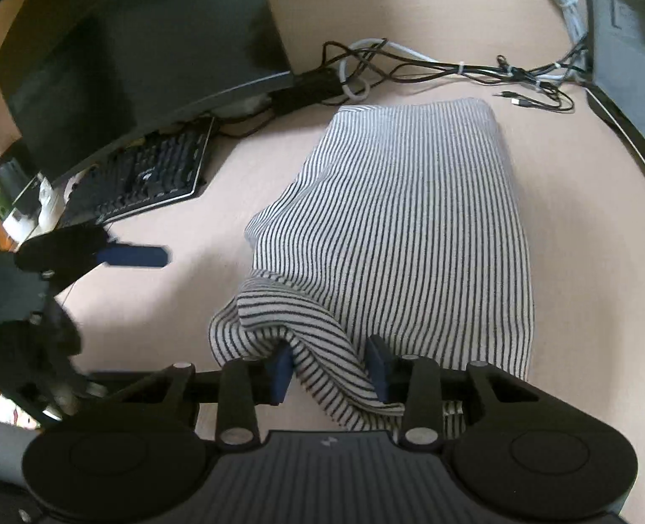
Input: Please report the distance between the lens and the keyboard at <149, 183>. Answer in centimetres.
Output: About 38.6 cm from the camera.
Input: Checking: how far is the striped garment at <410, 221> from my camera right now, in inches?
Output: Close to 7.6 in.
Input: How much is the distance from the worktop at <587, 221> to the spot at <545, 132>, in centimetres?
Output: Close to 13.6 cm.
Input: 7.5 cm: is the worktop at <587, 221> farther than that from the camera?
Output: yep
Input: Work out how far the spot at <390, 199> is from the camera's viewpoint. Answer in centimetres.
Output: Maybe 20.9 cm.
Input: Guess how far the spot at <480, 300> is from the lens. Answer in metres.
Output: Around 0.150 m.
